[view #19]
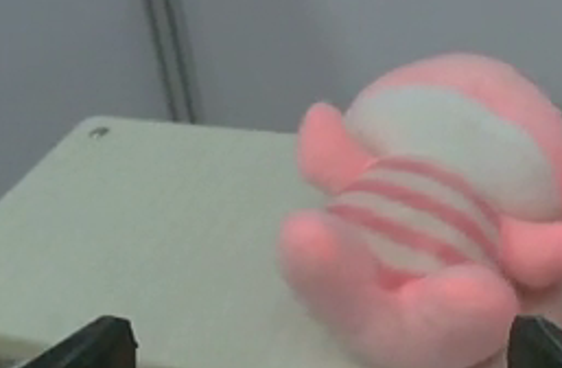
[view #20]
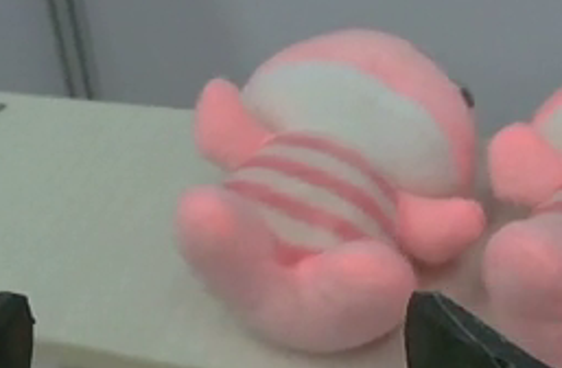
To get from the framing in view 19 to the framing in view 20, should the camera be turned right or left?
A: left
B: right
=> B
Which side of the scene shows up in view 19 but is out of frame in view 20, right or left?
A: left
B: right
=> A
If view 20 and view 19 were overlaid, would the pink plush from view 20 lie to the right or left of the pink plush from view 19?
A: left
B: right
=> A
